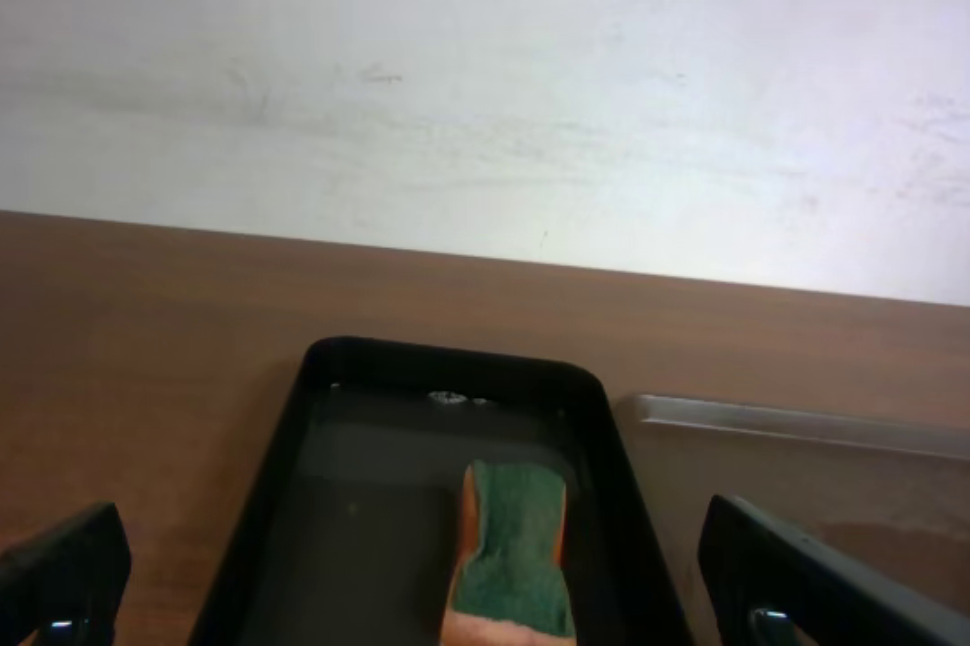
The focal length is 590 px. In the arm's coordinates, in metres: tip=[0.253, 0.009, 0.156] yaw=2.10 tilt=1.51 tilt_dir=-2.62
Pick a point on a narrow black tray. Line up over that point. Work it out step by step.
Narrow black tray: at (365, 503)
Spot straight below the gripper: below the picture
Gap right in the picture ~ -0.010 m
Gap up in the picture ~ 0.158 m
Picture right, in the arm's axes = (cos(yaw), sin(yaw)) = (cos(2.10), sin(2.10)) = (-0.505, 0.863)
Picture up, in the arm's axes = (-sin(yaw), cos(yaw)) = (-0.863, -0.505)
Move = gap right * picture right + gap up * picture up = -0.010 * (-0.505, 0.863) + 0.158 * (-0.863, -0.505) = (-0.131, -0.088) m
New position = tip + move = (0.253, 0.009) + (-0.131, -0.088) = (0.122, -0.079) m
Length of the move = sqrt((-0.131)**2 + (-0.088)**2) = 0.158 m
Lined up already (within 0.02 m)? 0.158 >= 0.02, so no
